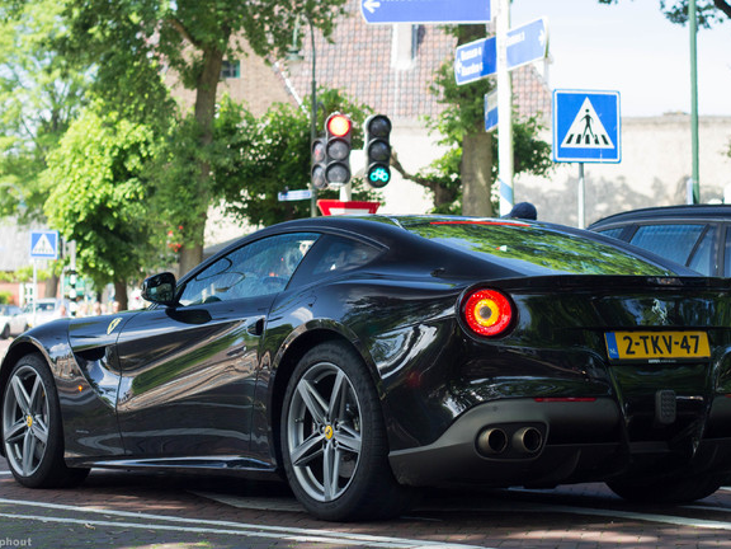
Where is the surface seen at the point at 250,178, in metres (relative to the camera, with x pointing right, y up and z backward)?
(-3.67, 3.07, -41.75)

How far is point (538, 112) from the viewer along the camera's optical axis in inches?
1646

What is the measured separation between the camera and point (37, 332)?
24.7 feet

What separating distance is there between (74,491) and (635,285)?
138 inches

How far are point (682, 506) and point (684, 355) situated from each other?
47.6 inches

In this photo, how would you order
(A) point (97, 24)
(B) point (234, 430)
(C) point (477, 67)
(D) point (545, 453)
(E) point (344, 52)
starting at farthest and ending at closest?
1. (E) point (344, 52)
2. (A) point (97, 24)
3. (C) point (477, 67)
4. (B) point (234, 430)
5. (D) point (545, 453)

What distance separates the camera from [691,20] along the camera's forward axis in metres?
24.7

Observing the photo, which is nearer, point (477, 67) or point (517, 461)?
point (517, 461)

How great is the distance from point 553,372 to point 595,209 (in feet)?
148

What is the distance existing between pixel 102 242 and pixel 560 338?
41996 mm

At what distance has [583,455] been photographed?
200 inches

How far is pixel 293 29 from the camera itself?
32892 millimetres

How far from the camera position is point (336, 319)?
5.49 metres

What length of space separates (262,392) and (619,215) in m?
3.97

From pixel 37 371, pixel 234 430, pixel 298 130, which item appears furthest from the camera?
pixel 298 130

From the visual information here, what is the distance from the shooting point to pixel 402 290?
210 inches

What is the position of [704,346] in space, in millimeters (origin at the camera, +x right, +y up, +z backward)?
(1406, -297, -5386)

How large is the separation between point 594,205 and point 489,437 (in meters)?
45.2

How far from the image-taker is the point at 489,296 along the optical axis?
5.07 metres

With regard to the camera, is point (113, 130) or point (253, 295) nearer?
point (253, 295)

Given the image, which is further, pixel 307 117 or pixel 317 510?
pixel 307 117

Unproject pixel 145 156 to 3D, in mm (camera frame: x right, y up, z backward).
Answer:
(-7319, 3903, -43410)

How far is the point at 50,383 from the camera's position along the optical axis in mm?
7262
